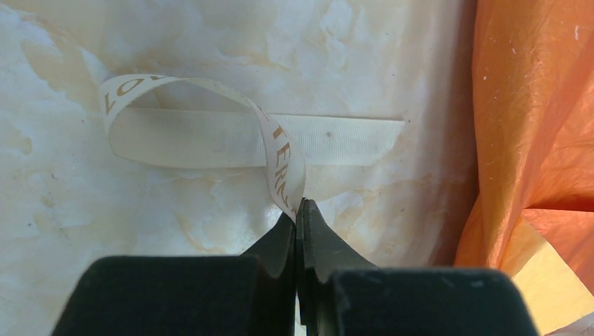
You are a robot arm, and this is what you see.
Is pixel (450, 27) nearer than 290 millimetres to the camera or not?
Yes
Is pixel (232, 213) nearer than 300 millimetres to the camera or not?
Yes
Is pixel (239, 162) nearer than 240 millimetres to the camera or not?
Yes
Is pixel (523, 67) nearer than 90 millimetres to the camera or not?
No
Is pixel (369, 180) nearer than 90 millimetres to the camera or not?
No
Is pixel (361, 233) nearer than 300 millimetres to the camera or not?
Yes
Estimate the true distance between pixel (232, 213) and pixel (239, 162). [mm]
27 millimetres
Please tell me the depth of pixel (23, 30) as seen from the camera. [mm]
102 millimetres
